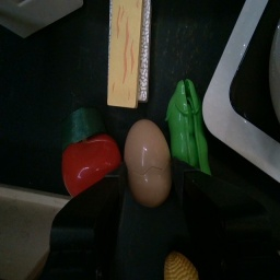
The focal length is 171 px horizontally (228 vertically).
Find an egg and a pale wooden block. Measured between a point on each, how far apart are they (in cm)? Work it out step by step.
Egg: pixel (147, 162), depth: about 13.6 cm
Pale wooden block: pixel (127, 49), depth: about 15.0 cm
Gap in the image plane: about 7.5 cm
Depth gap = 15.0 - 13.6 = 1.4 cm
Distance = sqrt(gap in the image plane^2 + depth gap^2) = sqrt(7.5^2 + 1.4^2) = 7.6 cm
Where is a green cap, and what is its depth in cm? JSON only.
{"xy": [83, 125], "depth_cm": 15.9}
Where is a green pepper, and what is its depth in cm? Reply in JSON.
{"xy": [188, 126], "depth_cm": 15.2}
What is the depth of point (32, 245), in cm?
13.8
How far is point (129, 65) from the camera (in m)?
0.150
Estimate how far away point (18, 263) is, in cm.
12.2
